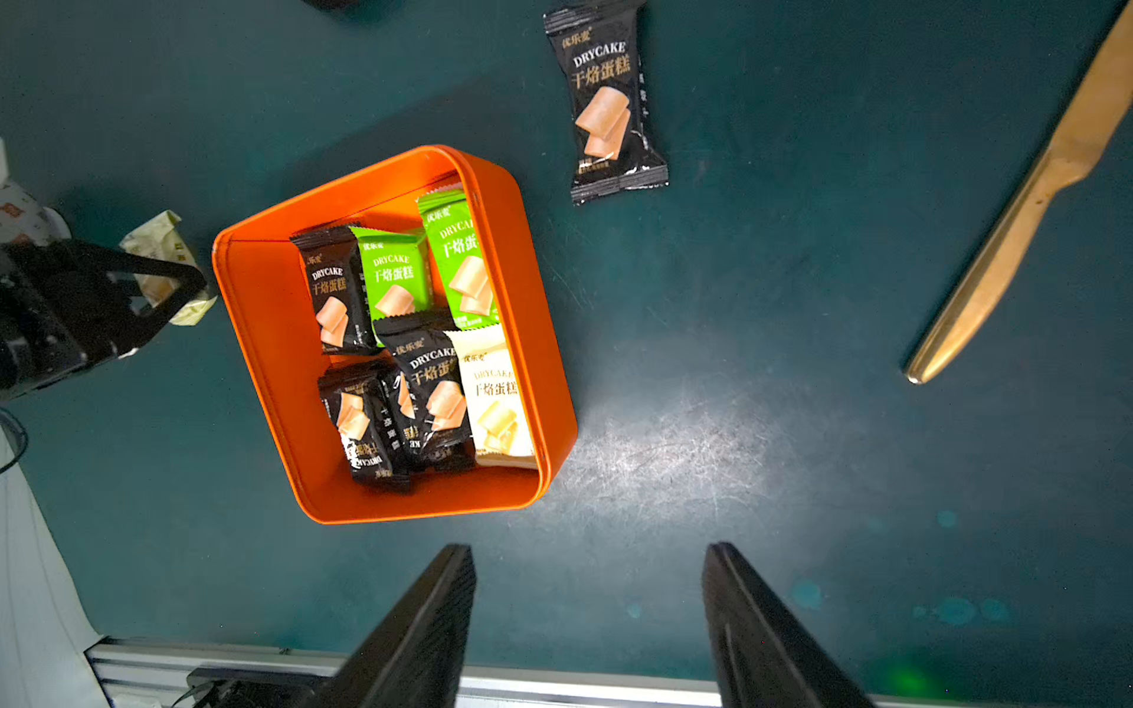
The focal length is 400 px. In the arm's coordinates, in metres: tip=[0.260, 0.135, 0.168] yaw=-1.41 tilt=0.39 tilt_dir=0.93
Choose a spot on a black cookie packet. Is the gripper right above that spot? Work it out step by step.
Black cookie packet: pixel (351, 394)
Going straight down, the gripper lands at: (653, 389)
Offset right in the picture ~ -0.201 m
Offset up in the picture ~ -0.012 m
Picture right, in the arm's axes = (cos(yaw), sin(yaw)) = (cos(-1.41), sin(-1.41)) = (0.160, -0.987)
Picture up, in the arm's axes = (-sin(yaw), cos(yaw)) = (0.987, 0.160)
Move = offset right * picture right + offset up * picture up = -0.201 * (0.160, -0.987) + (-0.012) * (0.987, 0.160) = (-0.044, 0.196) m
Target = tip + move = (0.260, 0.135) + (-0.044, 0.196) = (0.216, 0.331) m
Distance to move = sqrt((-0.044)**2 + 0.196**2) = 0.201 m
Lined up (within 0.02 m)? 0.201 >= 0.02, so no
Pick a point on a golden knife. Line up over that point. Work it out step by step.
Golden knife: pixel (985, 284)
Going straight down, the gripper lands at: (653, 389)
Offset right in the picture ~ 0.152 m
Offset up in the picture ~ 0.062 m
Picture right, in the arm's axes = (cos(yaw), sin(yaw)) = (cos(-1.41), sin(-1.41)) = (0.160, -0.987)
Picture up, in the arm's axes = (-sin(yaw), cos(yaw)) = (0.987, 0.160)
Move = offset right * picture right + offset up * picture up = 0.152 * (0.160, -0.987) + 0.062 * (0.987, 0.160) = (0.086, -0.140) m
Target = tip + move = (0.260, 0.135) + (0.086, -0.140) = (0.346, -0.005) m
Distance to move = sqrt(0.086**2 + (-0.140)**2) = 0.164 m
Already lined up (within 0.02 m)? 0.164 >= 0.02, so no
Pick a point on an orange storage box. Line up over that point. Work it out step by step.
Orange storage box: pixel (257, 261)
Going straight down, the gripper lands at: (653, 389)
Offset right in the picture ~ -0.264 m
Offset up in the picture ~ 0.070 m
Picture right, in the arm's axes = (cos(yaw), sin(yaw)) = (cos(-1.41), sin(-1.41)) = (0.160, -0.987)
Picture up, in the arm's axes = (-sin(yaw), cos(yaw)) = (0.987, 0.160)
Move = offset right * picture right + offset up * picture up = -0.264 * (0.160, -0.987) + 0.070 * (0.987, 0.160) = (0.027, 0.272) m
Target = tip + move = (0.260, 0.135) + (0.027, 0.272) = (0.287, 0.407) m
Distance to move = sqrt(0.027**2 + 0.272**2) = 0.273 m
Already lined up (within 0.02 m)? 0.273 >= 0.02, so no
